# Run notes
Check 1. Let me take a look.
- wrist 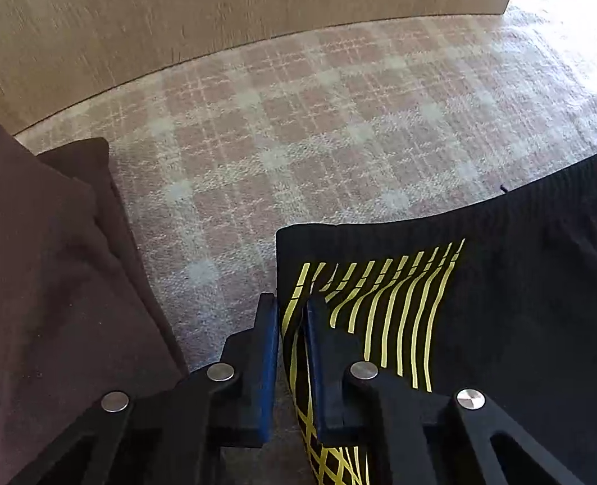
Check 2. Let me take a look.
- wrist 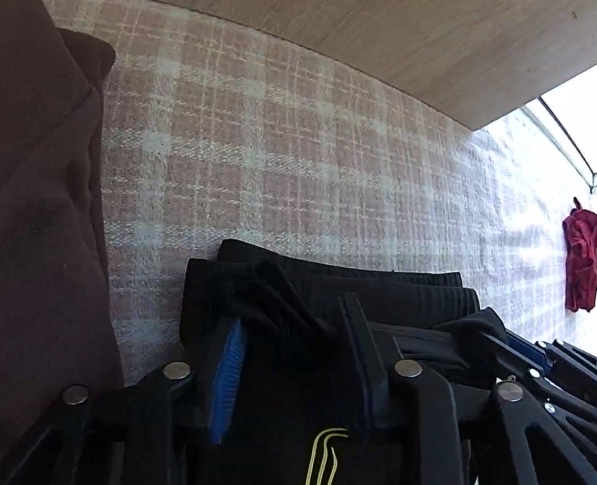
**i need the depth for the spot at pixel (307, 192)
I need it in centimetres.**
Approximately 15.1cm.

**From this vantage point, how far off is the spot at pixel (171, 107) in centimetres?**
Approximately 12.0cm.

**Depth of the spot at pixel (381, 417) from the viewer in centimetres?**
Approximately 6.7cm.

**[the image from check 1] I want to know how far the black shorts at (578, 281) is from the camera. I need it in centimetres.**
Approximately 13.0cm.

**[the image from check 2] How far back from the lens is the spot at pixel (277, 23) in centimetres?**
Approximately 14.6cm.

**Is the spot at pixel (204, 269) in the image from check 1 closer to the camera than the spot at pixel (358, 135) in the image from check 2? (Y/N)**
Y.

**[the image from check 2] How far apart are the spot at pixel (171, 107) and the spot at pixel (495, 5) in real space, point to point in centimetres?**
Approximately 16.5cm.

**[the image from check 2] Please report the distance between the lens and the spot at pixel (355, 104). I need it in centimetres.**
Approximately 17.5cm.

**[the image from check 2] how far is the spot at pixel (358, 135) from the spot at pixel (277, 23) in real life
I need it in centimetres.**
Approximately 7.2cm.

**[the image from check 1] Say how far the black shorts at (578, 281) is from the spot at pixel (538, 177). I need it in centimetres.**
Approximately 5.9cm.

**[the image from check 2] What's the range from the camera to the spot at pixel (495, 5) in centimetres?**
Approximately 12.4cm.

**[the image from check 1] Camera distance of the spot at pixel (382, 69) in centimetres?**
Approximately 15.9cm.

